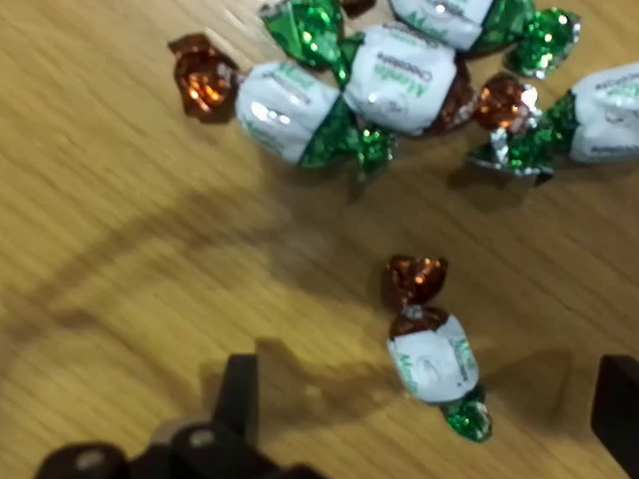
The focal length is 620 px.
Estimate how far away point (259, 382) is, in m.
0.182
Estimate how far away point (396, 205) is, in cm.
15.9
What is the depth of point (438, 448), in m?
0.184
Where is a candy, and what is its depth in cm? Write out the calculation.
Location: (429, 343)
Opposite edges: (394, 361), (467, 339)
Apparent size = √((467 − 394)² + (361 − 339)²) = 76 px
Physical size ≈ 2.0 cm
Distance from the camera = focal length × physical size ÷ apparent size = 620 × 2.0 ÷ 76 = 16.3 cm
